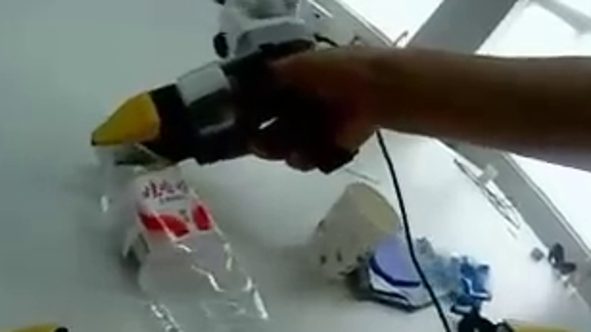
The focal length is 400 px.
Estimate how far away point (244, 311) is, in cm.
21.0
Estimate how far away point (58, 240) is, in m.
0.214
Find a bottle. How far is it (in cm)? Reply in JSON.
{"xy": [200, 292], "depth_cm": 21.1}
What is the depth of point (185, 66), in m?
0.546
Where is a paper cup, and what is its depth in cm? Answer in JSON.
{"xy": [361, 219], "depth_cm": 33.5}
